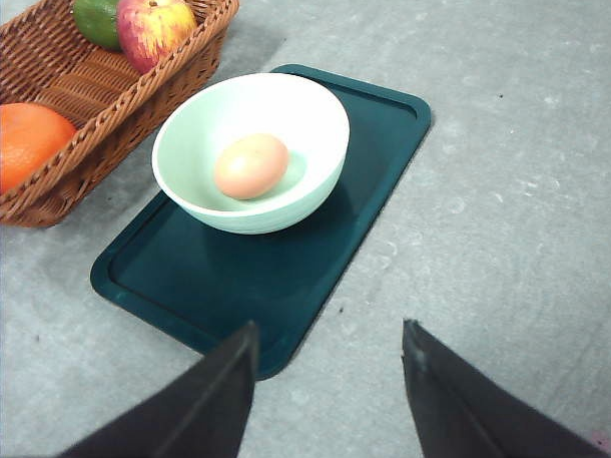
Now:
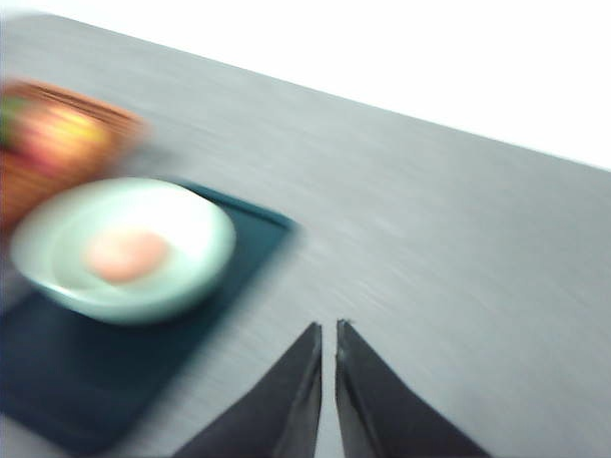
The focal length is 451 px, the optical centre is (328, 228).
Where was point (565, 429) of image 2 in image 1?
out of view
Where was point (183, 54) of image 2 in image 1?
out of view
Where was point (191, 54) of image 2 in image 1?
out of view
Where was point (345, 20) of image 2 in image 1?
out of view
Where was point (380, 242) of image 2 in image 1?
[533, 116]
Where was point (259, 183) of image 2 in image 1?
[376, 57]
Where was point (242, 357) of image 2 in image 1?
[385, 267]
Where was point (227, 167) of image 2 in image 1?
[337, 41]
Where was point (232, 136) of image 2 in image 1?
out of view
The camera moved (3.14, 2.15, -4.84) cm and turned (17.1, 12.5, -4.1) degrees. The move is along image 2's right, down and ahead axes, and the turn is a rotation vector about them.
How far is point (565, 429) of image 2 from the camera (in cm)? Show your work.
In image 1: out of view, so can't triangulate
Estimated depth ≈ 32.4 cm
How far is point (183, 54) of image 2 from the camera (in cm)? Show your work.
In image 1: out of view, so can't triangulate
Estimated depth ≈ 75.3 cm
